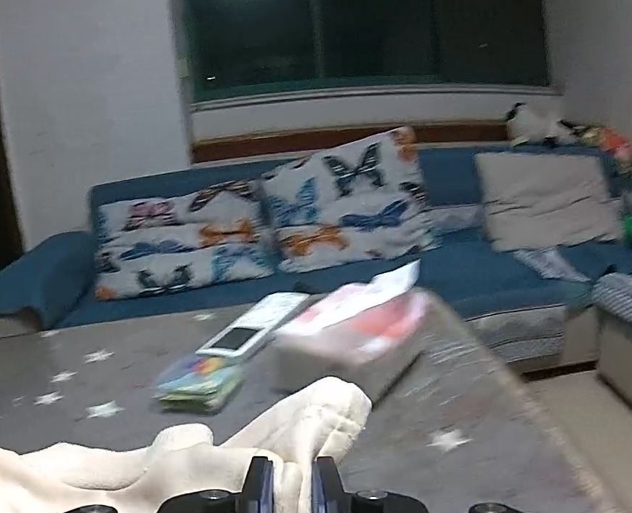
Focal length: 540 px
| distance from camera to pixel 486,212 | 209.6cm |
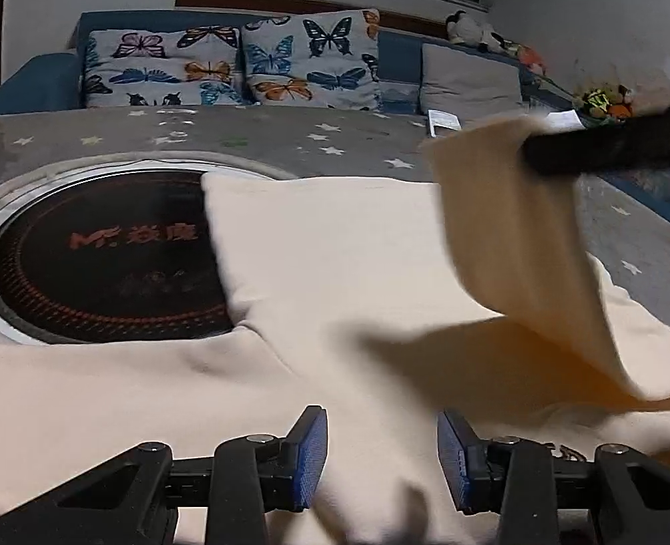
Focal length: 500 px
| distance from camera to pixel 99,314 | 24.1cm |
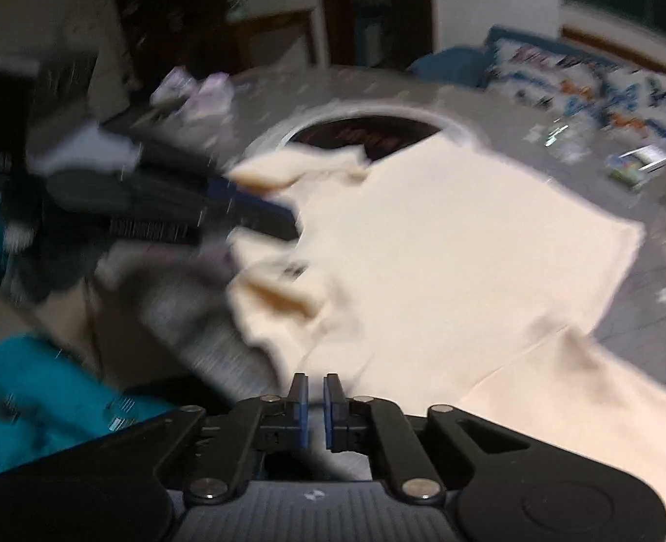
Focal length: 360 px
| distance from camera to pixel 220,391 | 21.9cm |
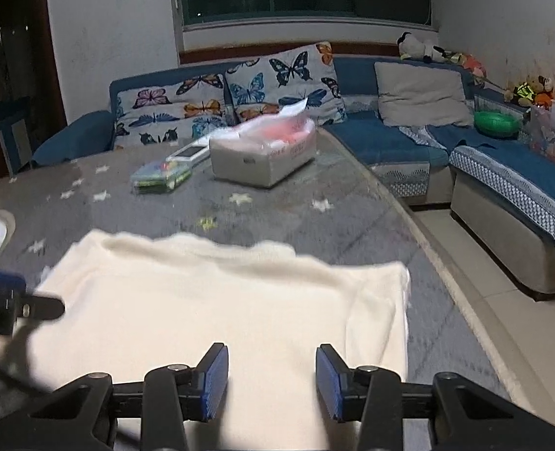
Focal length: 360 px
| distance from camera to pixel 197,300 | 22.1cm |
